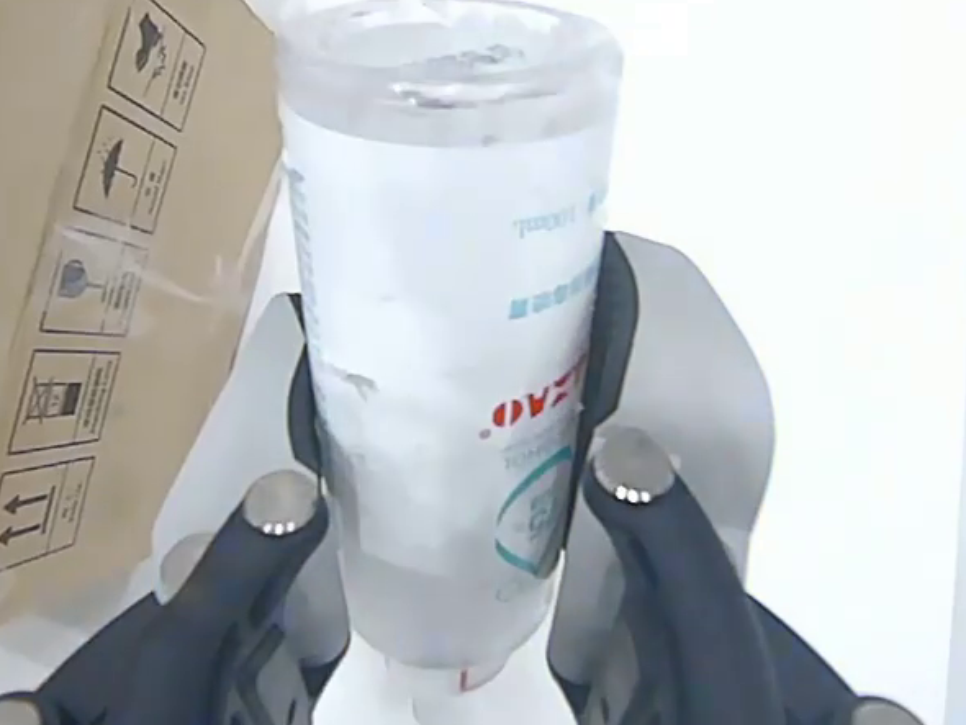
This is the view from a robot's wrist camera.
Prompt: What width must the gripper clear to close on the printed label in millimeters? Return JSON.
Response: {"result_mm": 34}

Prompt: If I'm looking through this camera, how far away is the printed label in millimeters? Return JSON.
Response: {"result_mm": 83}

